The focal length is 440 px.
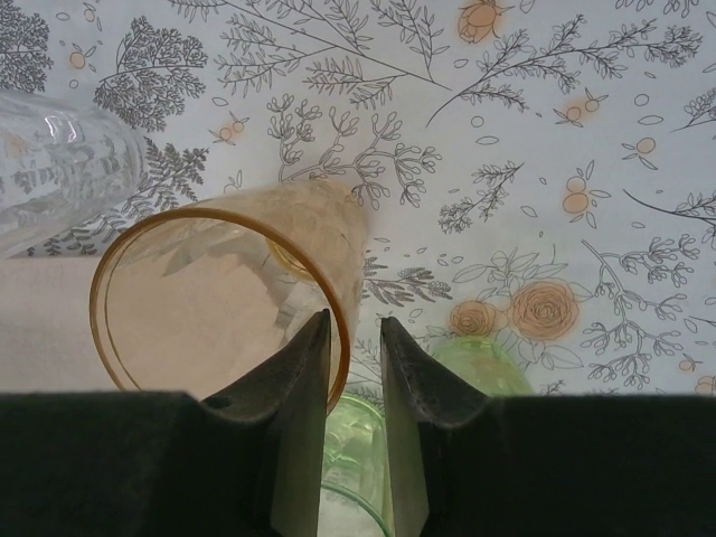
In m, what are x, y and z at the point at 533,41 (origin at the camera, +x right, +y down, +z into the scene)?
(0.086, -0.111, 0.216)

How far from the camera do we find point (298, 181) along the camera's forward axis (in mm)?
252

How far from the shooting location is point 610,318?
25.5 cm

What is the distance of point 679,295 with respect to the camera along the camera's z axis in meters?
0.245

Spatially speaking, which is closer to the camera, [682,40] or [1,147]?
[1,147]

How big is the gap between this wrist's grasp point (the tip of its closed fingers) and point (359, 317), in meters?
0.129

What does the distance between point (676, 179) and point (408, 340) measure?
0.199m

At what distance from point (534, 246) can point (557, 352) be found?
7.0 cm

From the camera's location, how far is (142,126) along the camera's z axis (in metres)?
0.259

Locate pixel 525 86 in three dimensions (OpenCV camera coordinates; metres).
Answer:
(0.084, -0.092, 0.223)

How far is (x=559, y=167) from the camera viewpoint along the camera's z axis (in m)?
0.233

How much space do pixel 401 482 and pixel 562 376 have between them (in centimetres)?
22.0

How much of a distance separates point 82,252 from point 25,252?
0.044 metres

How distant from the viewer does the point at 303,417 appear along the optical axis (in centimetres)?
8.8

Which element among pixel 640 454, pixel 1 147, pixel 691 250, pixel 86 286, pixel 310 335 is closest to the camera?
pixel 640 454

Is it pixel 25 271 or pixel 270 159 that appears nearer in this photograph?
pixel 270 159

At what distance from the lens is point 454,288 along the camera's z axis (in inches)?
10.35

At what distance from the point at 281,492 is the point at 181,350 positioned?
0.108 m

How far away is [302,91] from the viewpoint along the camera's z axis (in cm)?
23.9

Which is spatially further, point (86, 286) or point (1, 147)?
point (86, 286)

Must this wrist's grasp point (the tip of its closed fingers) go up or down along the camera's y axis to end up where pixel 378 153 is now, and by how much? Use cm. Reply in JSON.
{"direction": "up", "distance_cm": 8.2}

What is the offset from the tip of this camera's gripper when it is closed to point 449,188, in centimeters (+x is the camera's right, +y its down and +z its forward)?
(5.1, -6.3, 9.5)

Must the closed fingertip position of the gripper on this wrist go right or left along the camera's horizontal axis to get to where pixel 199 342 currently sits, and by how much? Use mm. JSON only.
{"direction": "left", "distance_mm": 60}

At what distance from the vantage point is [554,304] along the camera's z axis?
25.7cm

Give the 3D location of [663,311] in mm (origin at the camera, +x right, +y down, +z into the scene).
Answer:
(174, 26, 249)

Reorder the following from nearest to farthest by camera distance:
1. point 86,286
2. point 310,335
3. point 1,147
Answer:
point 310,335 → point 1,147 → point 86,286

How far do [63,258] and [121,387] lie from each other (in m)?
0.203
